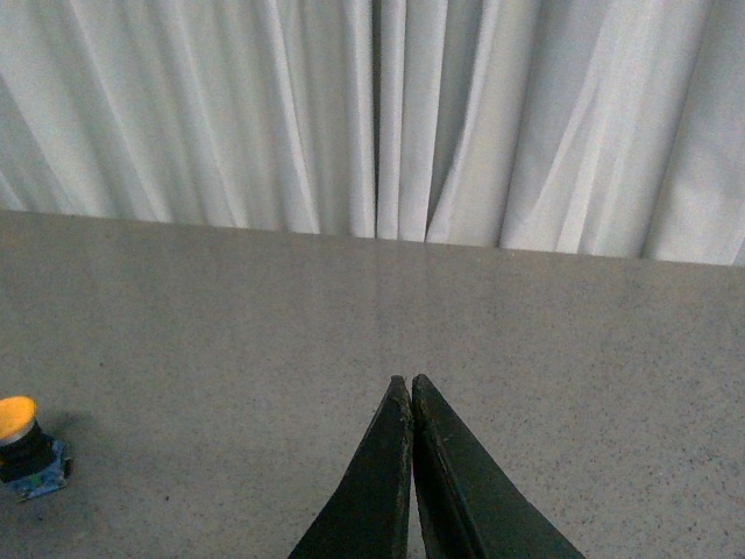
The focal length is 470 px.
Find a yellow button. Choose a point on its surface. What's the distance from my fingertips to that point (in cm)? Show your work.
Where the fingertips would meet: pixel (409, 389), depth ~ 10.0 cm
Yellow button: pixel (18, 418), depth ~ 31.3 cm
Forward = object depth - fingertip depth = 31.3 - 10.0 = 21.3 cm
Right of the fingertips ~ -25.0 cm
Down from the fingertips ~ 6.9 cm
Total distance = sqrt(forward**2 + right**2 + down**2) = sqrt(21.3**2 + (-25.0)**2 + 6.9**2) = 33.6 cm
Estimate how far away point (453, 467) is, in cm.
7.1
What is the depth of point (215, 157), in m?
0.668
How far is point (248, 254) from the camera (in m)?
0.653
